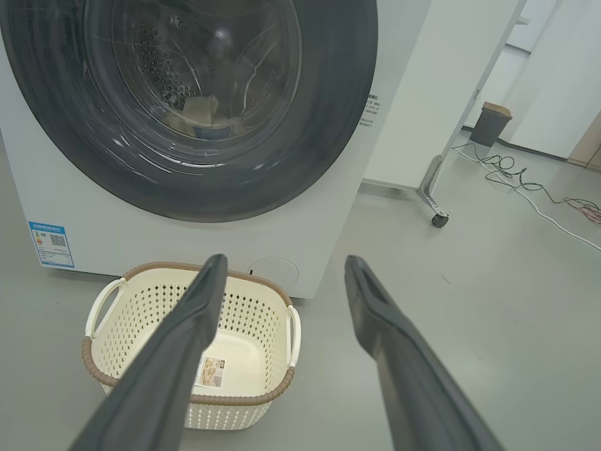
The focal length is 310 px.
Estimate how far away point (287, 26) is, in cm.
39.7
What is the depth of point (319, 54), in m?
0.404
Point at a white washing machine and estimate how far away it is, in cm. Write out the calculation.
Position in the image: (193, 108)
Opposite edges: (6, 149), (372, 149)
Size in pixels = 372 − 6 = 366 px
True size ≈ 58.7 cm
Distance = focal length × true size / size in pixels = 310 × 58.7 / 366 = 49.7 cm
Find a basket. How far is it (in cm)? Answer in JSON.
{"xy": [255, 347], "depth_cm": 58.7}
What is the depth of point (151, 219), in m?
0.557
